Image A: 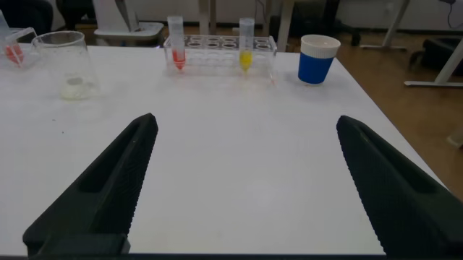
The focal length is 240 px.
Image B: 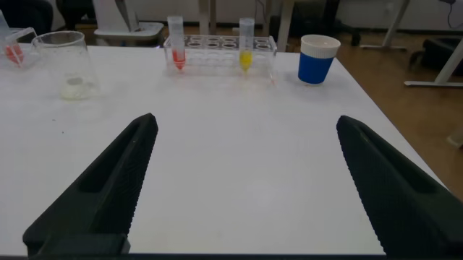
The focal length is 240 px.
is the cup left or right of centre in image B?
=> right
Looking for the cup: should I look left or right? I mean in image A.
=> right
